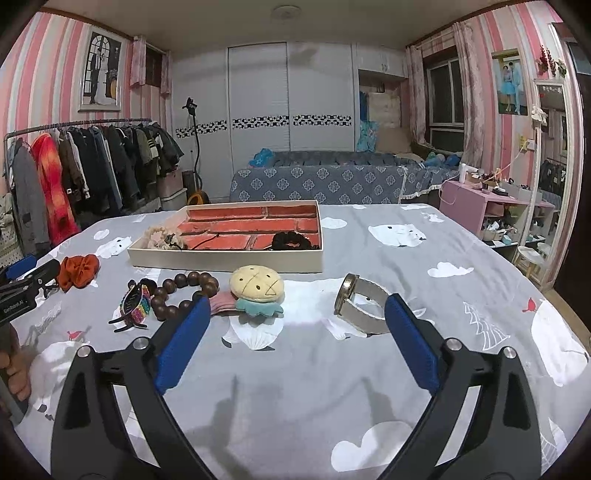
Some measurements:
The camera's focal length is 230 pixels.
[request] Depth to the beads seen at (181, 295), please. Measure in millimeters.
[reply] About 267mm from the camera.
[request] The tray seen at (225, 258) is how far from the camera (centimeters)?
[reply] The camera is 30.9cm from the tray seen at (225, 258).
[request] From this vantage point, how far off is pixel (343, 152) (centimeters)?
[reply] Somewhere near 328.5cm.
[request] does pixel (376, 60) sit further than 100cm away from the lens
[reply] yes
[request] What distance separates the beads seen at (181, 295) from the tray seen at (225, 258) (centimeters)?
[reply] The distance is about 8.2cm.
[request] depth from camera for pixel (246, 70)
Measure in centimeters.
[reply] It's 282.2cm away.
